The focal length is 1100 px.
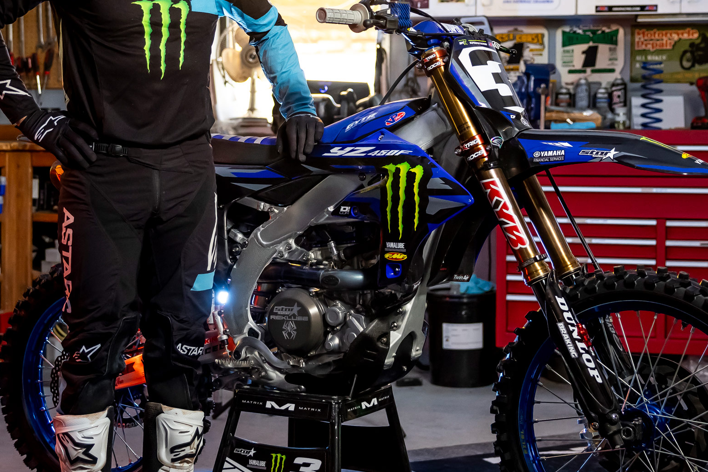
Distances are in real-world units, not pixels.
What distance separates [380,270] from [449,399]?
1.88m

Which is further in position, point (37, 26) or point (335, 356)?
point (37, 26)

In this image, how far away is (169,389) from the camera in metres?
2.39

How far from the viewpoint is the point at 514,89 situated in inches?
93.8

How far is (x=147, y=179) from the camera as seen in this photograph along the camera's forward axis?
2.28 metres

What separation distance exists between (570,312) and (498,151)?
368 millimetres

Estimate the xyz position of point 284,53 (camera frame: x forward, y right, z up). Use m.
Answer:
(2.54, -0.16, 0.42)

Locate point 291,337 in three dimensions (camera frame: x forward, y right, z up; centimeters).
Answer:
(245, -14, -22)

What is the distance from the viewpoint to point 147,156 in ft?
7.48

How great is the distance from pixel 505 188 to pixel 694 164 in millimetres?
372

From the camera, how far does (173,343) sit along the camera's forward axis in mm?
2363

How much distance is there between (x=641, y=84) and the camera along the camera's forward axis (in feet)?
16.5

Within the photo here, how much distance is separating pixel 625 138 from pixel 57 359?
1.46 meters

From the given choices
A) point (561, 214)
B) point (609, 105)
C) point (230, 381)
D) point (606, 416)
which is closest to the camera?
point (606, 416)

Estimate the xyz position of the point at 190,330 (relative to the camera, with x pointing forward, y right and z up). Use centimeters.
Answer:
(237, -35, -20)

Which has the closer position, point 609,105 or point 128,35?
point 128,35

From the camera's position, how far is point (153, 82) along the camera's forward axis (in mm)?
2283

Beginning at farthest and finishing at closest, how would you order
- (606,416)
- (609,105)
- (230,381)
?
1. (609,105)
2. (230,381)
3. (606,416)

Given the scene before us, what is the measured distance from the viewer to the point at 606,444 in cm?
218

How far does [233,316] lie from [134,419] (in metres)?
0.39

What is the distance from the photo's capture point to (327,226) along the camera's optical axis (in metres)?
2.58

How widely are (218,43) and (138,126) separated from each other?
9.46 ft

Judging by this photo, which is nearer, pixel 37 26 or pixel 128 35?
pixel 128 35
